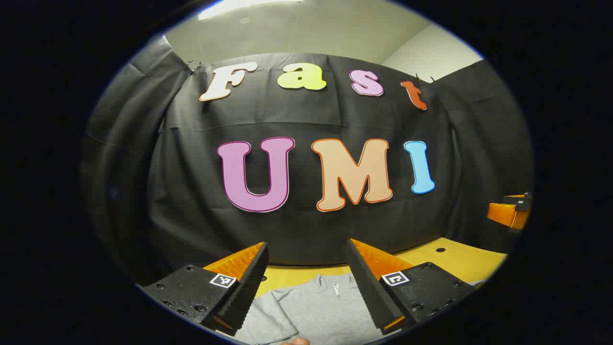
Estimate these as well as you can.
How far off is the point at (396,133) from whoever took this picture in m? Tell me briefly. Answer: The point at (396,133) sits 0.598m from the camera.
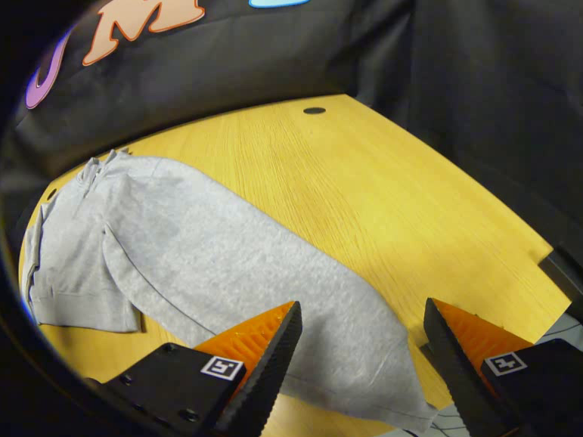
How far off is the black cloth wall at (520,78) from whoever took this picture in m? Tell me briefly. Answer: The black cloth wall at (520,78) sits 0.316m from the camera.
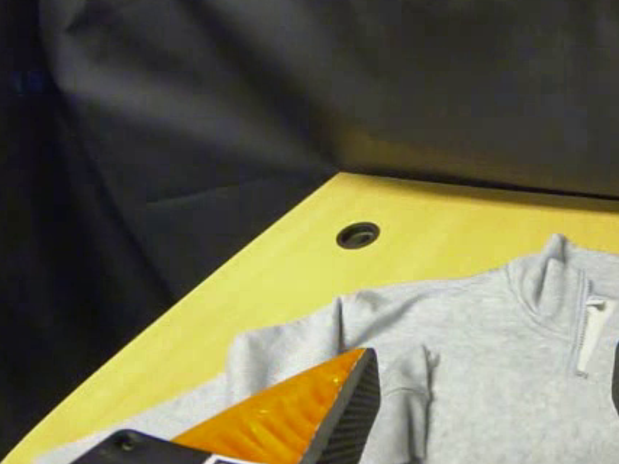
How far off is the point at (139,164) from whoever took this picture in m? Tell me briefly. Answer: The point at (139,164) sits 0.770m from the camera.
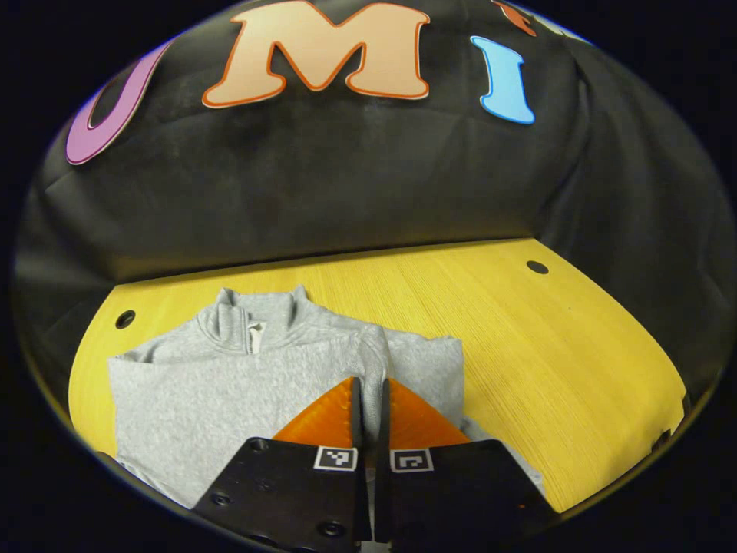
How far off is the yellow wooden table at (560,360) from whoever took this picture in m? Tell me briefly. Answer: The yellow wooden table at (560,360) sits 0.250m from the camera.
